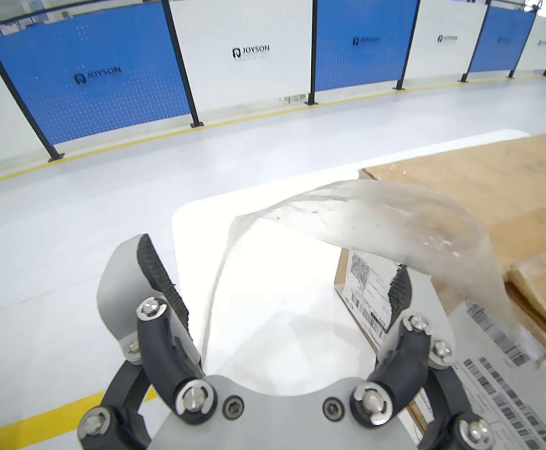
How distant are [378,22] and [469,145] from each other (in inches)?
125.41

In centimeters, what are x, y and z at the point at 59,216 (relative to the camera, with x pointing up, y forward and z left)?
(6.0, 159.0, 144.9)

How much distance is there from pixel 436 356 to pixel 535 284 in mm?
71

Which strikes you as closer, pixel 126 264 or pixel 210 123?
pixel 126 264

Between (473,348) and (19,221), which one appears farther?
(19,221)

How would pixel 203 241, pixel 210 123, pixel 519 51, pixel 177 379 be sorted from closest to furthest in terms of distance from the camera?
pixel 177 379 → pixel 203 241 → pixel 210 123 → pixel 519 51

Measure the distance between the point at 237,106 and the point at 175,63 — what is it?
2.430ft

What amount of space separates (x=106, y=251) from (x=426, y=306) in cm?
159.4

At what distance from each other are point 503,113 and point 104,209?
419.2 centimetres

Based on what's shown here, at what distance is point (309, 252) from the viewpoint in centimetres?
34.0

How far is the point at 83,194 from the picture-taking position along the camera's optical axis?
70.39 inches

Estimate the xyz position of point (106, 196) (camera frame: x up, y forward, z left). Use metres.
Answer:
(0.205, 1.742, 1.209)

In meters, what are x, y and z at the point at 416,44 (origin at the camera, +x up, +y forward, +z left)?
(2.394, 3.084, -1.890)

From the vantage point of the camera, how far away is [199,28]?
89.06 inches

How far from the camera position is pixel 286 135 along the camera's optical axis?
2.376 metres

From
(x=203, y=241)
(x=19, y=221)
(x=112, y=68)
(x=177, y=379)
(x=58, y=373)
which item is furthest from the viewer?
(x=112, y=68)

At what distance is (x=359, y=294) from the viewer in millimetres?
231

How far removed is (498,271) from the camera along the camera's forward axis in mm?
100

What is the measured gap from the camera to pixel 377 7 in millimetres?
2688

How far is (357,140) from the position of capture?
7.186 ft

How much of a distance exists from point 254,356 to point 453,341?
201 mm

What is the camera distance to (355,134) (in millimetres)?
2306

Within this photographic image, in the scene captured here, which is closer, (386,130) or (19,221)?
(19,221)
